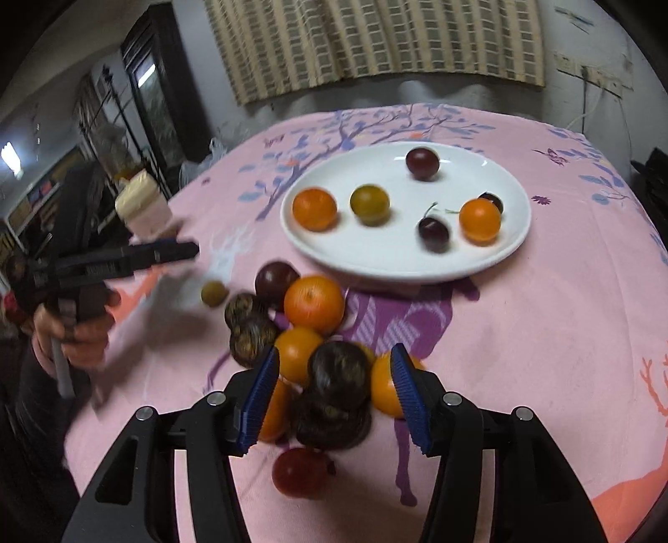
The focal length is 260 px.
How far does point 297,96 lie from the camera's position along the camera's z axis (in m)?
1.005

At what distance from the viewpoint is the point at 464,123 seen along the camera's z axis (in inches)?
16.45

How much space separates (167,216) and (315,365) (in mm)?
370

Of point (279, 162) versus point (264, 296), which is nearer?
point (264, 296)

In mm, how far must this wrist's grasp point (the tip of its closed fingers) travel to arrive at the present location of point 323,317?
43

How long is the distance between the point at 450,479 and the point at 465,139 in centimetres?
48.1

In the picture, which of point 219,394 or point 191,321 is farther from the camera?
point 191,321

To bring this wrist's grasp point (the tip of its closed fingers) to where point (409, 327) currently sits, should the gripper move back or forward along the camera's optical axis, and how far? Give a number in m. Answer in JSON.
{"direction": "forward", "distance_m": 0.041}

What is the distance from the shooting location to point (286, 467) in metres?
0.107

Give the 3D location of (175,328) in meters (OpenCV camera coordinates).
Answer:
(-0.165, 0.045, 0.226)

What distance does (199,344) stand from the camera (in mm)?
205

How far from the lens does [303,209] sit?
0.237m

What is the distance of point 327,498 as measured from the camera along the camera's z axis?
10.9cm

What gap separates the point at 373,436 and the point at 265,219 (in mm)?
272

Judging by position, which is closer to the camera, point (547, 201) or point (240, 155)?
point (547, 201)

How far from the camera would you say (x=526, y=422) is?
0.057m

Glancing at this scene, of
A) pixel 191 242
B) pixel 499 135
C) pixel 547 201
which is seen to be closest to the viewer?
pixel 191 242

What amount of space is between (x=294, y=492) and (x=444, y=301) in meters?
0.161

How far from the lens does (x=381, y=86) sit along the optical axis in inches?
32.87

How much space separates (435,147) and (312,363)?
1.041ft

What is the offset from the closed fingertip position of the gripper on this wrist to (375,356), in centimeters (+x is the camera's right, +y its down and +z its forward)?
(2.3, 0.8, 2.4)

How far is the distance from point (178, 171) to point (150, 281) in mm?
1657

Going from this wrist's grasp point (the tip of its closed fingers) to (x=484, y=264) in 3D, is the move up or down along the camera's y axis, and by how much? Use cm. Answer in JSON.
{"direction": "up", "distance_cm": 5.0}

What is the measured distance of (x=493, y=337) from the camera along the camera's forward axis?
15.0cm

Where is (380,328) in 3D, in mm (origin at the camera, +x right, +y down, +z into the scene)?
(31, 31, 177)

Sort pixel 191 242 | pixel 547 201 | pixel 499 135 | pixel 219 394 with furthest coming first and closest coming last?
pixel 499 135
pixel 547 201
pixel 191 242
pixel 219 394

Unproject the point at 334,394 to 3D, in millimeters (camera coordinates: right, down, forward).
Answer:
(-1, 53, 116)
